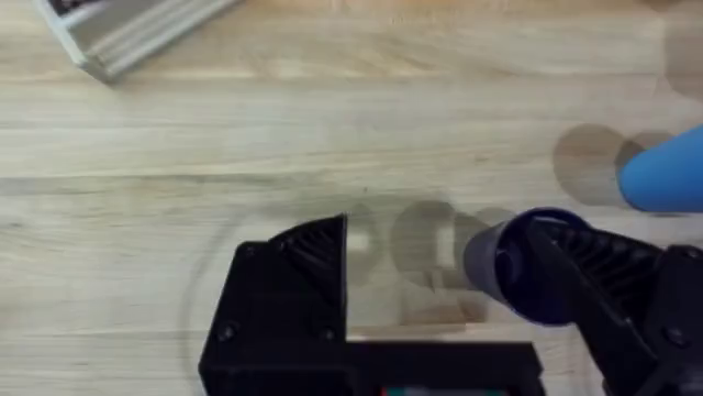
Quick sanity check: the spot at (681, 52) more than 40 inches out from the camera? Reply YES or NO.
NO

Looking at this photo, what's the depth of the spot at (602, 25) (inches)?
15.5 inches

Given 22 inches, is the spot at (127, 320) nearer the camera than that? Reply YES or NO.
YES

